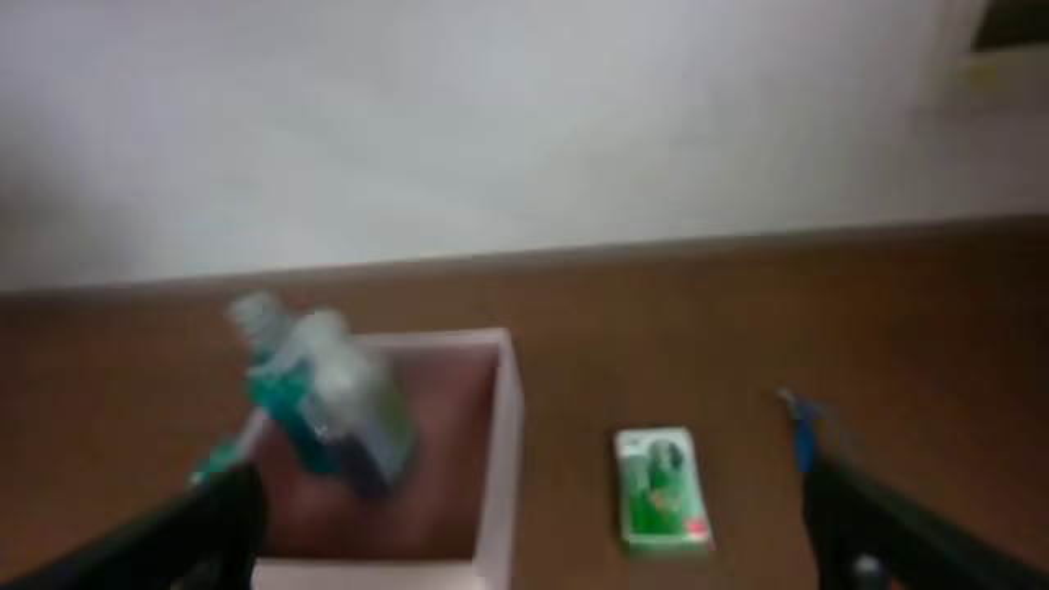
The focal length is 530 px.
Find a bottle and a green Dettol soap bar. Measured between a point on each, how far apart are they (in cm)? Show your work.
Bottle: at (354, 403), depth ~ 37.9 cm
Green Dettol soap bar: at (664, 525), depth ~ 36.4 cm
Offset in the image plane ~ 23.2 cm
Depth offset = 37.9 - 36.4 = 1.5 cm
Distance = sqrt(offset in the image plane**2 + depth offset**2) = sqrt(23.2**2 + 1.5**2) = 23.2 cm
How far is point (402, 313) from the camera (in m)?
0.623
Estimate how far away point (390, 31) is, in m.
0.526
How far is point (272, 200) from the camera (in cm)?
66.2
